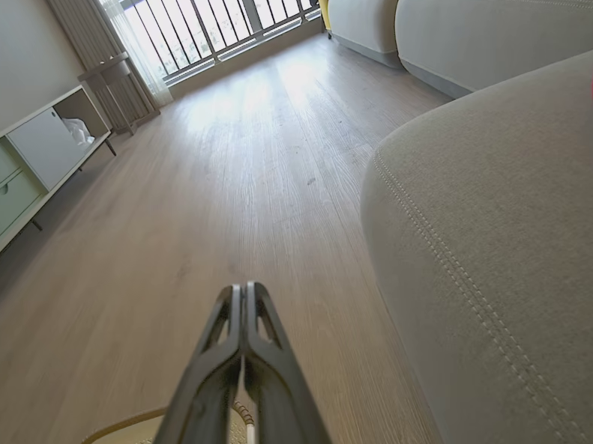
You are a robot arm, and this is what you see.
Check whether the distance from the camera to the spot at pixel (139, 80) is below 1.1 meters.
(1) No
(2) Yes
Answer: (1) No
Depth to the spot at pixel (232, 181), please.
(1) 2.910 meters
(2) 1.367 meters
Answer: (2) 1.367 meters
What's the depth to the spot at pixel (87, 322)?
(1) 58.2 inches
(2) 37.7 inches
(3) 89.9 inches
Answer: (2) 37.7 inches
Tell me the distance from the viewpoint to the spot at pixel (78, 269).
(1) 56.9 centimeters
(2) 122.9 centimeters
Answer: (2) 122.9 centimeters
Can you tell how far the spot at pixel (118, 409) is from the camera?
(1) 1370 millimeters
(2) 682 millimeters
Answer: (2) 682 millimeters
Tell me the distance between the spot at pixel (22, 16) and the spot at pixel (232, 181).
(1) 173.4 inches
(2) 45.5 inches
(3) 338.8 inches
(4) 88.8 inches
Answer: (4) 88.8 inches
